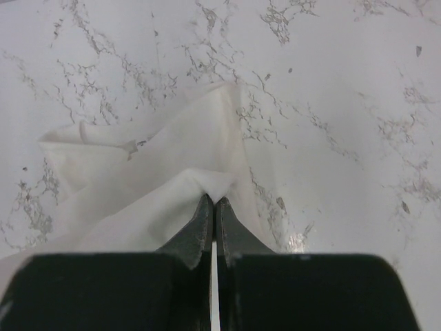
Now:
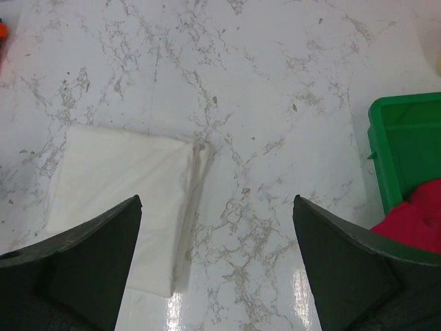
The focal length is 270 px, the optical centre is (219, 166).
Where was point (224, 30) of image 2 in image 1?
[268, 75]
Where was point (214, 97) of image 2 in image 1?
[279, 199]
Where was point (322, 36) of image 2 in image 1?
[426, 79]
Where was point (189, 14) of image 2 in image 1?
[202, 46]
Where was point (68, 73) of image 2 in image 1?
[25, 169]
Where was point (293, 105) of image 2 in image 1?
[403, 203]
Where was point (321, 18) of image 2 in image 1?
[419, 47]
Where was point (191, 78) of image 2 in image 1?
[235, 167]
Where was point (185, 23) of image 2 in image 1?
[199, 63]
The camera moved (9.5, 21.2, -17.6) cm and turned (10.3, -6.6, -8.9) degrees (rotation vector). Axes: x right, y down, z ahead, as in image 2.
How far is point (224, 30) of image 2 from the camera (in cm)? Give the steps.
Same point in image 1: (268, 75)
Lens distortion: small
With the camera's turn undone = (268, 75) rotated by (-10.3, 6.6, 8.9) degrees = (308, 135)
Shift in y = 135 - 30 = 105 px
Pixels from centre = 135 - 166 = -31 px
Depth = (focal length * move down - pixels from centre * move ahead) / shift = (270 * 21.2 - (-31) * (-17.6)) / 105 = (5724 - 545.6) / 105 = 5178.4 / 105 = 49.3 cm
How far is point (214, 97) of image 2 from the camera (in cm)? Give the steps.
Same point in image 1: (279, 199)
Lens distortion: small
With the camera's turn undone = (279, 199) rotated by (-10.3, 6.6, 8.9) degrees = (306, 264)
Shift in y = 264 - 97 = 167 px
Pixels from centre = 264 - 166 = 98 px
Depth = (focal length * move down - pixels from centre * move ahead) / shift = (270 * 21.2 - 98 * (-17.6)) / 167 = (5724 - (-1724.8)) / 167 = 7448.8 / 167 = 44.6 cm
